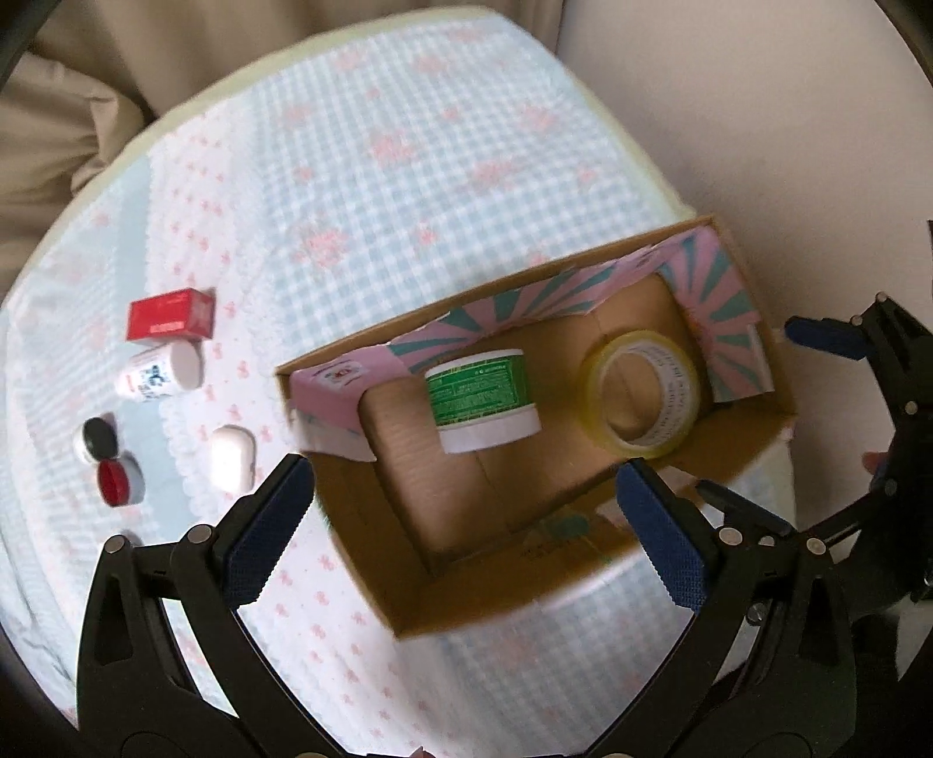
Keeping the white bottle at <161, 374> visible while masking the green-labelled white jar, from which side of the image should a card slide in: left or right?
Right
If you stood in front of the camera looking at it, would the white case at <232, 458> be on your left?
No
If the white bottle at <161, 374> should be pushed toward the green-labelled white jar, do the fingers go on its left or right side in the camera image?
Left
